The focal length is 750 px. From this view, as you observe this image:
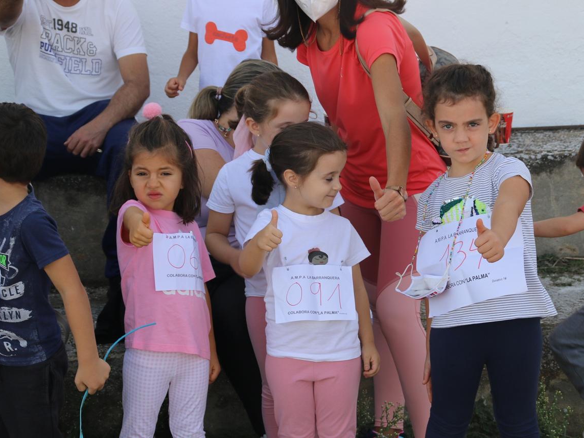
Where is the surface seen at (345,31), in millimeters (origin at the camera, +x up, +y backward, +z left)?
(696, -2771, -198)

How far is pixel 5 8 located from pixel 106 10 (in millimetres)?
499

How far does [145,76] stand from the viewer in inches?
154

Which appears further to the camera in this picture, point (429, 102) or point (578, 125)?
point (578, 125)

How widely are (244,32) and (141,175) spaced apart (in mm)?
1537

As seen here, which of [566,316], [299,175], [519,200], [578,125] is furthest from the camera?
[578,125]

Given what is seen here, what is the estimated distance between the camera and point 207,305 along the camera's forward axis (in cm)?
282

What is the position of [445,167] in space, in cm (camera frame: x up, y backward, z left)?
(20, -297, -61)

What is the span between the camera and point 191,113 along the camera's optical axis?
357 centimetres

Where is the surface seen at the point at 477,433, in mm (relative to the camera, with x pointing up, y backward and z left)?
(-937, -3241, -812)

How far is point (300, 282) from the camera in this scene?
2556mm

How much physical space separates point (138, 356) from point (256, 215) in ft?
2.28

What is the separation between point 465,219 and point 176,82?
6.65 feet

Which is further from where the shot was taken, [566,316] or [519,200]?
[566,316]

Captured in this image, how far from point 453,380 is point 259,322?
80 cm

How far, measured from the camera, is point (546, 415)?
10.1 ft

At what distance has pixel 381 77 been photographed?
2.64 metres

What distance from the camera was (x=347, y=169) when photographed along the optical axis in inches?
119

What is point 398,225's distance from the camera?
9.23 ft

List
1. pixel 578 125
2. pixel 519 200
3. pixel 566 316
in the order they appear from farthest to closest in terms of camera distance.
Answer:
pixel 578 125 > pixel 566 316 > pixel 519 200

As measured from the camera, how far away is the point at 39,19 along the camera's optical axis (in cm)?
384

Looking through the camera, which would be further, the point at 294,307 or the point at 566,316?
the point at 566,316

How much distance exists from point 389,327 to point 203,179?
107cm
